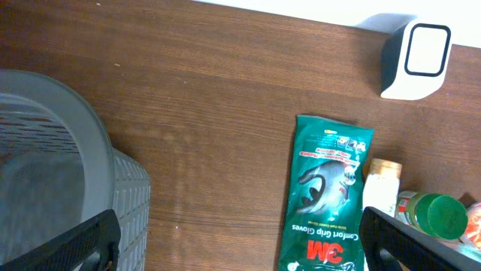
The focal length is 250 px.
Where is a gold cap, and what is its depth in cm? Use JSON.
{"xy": [385, 168], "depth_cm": 41.5}
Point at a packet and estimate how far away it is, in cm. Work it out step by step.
Pixel: (321, 247)
Endpoints: (289, 192), (362, 199)
Span in the image = sqrt((362 - 289)^2 + (199 - 192)^2) = 73 px
Actual span ≈ 12.7 cm
Depth = focal length * actual span / span in the image = 250 * 12.7 / 73 = 43.5 cm
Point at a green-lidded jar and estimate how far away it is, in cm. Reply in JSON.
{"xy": [431, 211], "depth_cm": 36.6}
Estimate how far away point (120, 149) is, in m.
0.425
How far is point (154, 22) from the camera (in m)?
0.467
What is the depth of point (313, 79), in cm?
47.6
